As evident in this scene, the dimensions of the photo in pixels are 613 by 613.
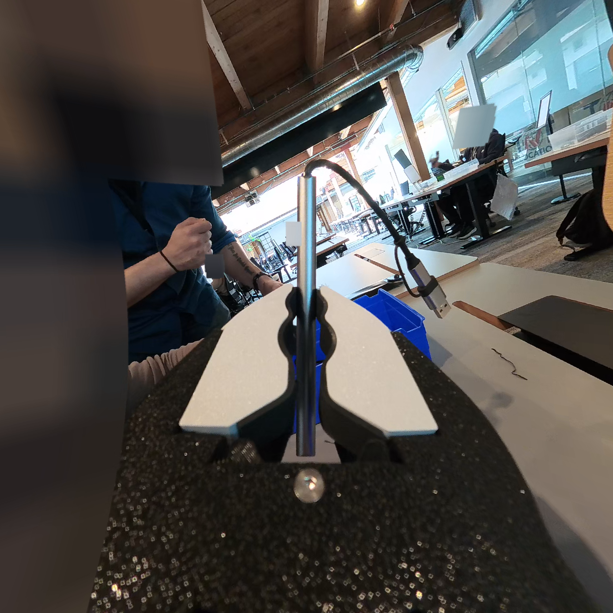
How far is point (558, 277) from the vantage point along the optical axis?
0.48 meters

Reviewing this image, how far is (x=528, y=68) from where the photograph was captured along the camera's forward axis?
3.64 m

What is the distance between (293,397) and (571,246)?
9.158 feet

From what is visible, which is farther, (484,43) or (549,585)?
(484,43)

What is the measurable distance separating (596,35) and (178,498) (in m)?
5.26

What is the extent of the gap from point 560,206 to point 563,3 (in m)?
2.43

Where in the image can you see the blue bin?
[398,318]

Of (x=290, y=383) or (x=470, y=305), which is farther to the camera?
(x=470, y=305)

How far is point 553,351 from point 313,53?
498.0cm

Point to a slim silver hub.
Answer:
[306,232]

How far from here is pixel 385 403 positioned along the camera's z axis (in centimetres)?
7.0

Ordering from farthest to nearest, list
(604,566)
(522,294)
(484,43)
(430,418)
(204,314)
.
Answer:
1. (484,43)
2. (204,314)
3. (522,294)
4. (604,566)
5. (430,418)

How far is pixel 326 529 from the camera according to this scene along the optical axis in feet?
0.14

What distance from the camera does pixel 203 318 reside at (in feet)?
2.49

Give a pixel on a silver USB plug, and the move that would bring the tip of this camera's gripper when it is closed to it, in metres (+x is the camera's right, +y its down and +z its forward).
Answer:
(434, 298), offset (0.155, 0.000, 0.167)

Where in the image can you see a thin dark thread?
(507,361)

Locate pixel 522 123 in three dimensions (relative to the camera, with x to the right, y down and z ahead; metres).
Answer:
(3.394, -2.882, 4.048)

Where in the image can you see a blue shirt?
[185,304]

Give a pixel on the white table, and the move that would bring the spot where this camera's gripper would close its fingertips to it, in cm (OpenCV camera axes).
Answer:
(530,381), offset (27.6, 10.2, 17.3)

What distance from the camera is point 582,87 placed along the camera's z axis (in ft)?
10.38

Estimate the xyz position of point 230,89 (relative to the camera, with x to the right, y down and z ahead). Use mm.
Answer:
(-1164, -3320, 3930)

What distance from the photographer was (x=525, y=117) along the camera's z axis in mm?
3964

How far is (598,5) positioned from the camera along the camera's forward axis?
2.74 metres
